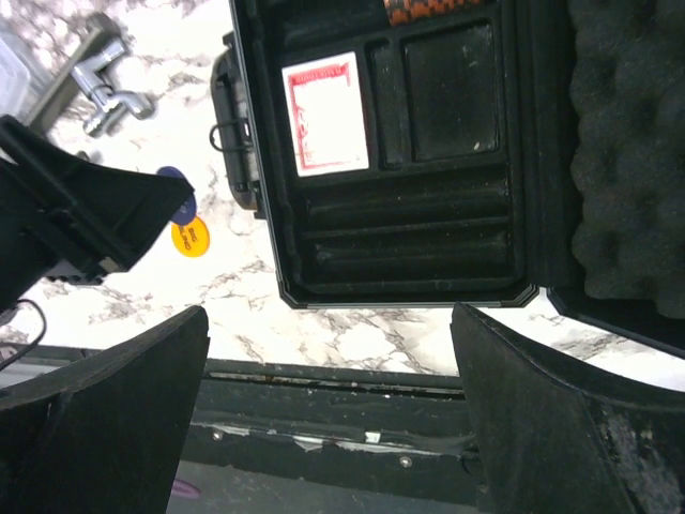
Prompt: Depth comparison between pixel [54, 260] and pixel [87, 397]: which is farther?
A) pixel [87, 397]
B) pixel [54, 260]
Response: B

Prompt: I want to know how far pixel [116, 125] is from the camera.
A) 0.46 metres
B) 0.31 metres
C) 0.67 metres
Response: A

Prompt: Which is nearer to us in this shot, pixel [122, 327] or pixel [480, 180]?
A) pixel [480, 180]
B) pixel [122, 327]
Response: A

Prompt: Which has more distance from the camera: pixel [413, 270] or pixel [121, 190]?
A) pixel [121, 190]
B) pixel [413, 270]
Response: B

